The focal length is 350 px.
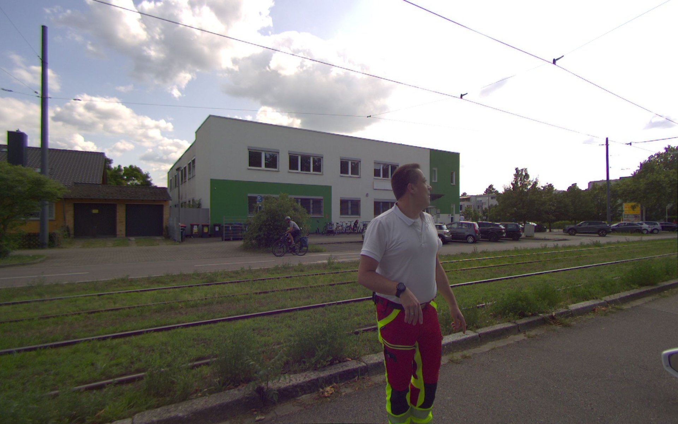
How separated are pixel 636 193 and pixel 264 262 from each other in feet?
180

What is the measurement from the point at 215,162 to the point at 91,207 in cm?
875

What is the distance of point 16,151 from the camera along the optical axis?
25.7 m

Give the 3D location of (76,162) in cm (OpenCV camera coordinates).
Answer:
(-2214, -421, 2901)

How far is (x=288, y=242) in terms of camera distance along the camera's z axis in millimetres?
15759

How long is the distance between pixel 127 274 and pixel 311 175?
23.3 meters

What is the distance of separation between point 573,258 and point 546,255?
84 centimetres

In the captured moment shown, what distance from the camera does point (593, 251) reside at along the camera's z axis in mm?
14107

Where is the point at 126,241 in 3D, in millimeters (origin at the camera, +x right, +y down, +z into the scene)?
(-12971, 1531, 20962)

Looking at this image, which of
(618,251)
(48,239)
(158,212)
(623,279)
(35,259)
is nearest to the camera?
(623,279)

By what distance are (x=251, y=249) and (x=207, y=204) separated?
12040 millimetres

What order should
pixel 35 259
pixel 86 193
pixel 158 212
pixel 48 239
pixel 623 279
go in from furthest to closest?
pixel 158 212 → pixel 86 193 → pixel 48 239 → pixel 35 259 → pixel 623 279

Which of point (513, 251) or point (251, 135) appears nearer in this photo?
point (513, 251)

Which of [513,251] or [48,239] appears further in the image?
[48,239]

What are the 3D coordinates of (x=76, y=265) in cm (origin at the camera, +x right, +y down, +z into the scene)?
(-905, 167, 1184)

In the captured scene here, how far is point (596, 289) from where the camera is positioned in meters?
6.61

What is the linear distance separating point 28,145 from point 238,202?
19.2 m

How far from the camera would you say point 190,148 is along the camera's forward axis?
34.1m

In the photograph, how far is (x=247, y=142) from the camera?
94.6ft

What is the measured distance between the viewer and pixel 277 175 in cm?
3029

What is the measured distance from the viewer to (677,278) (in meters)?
8.05

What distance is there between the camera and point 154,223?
2557 centimetres

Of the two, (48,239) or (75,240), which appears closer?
(48,239)
